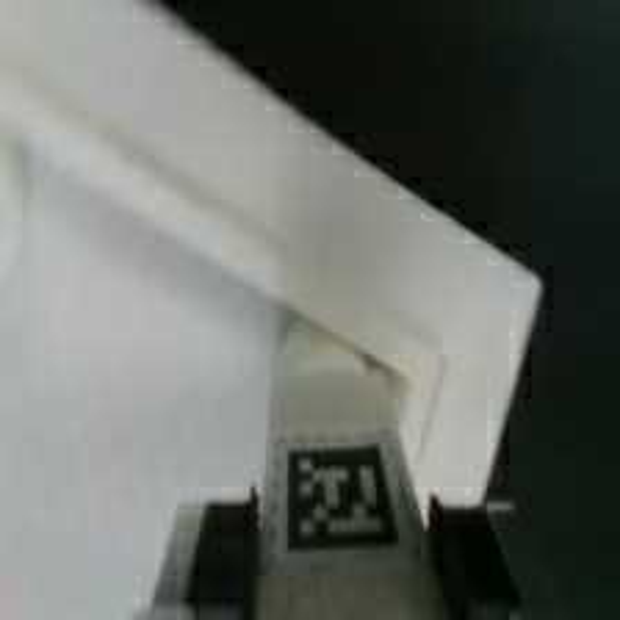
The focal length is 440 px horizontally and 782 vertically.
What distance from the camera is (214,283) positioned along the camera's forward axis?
14.5cm

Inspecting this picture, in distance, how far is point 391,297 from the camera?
0.409ft

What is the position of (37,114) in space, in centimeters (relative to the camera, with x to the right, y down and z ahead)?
(-7.1, -2.8, 11.3)

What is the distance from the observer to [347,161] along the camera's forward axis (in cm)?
11.9

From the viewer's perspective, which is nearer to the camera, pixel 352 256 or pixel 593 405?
pixel 352 256

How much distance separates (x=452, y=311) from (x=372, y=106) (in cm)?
4.6

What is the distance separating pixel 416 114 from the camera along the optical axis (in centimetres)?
14.3

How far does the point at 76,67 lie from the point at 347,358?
0.084 m

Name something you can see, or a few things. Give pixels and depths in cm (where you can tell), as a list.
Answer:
- leg [339,494]
- panel [139,333]: 14.6 cm

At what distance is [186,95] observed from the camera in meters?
0.114

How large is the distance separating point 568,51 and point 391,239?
7.5cm

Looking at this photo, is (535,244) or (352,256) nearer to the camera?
(352,256)

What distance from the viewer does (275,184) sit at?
119 millimetres

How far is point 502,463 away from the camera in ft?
0.527

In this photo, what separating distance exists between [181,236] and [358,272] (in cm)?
4.9

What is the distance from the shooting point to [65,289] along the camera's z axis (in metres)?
0.142

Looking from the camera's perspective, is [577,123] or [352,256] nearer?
[352,256]

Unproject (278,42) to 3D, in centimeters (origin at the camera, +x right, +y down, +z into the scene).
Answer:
(-1.1, -4.6, 13.8)
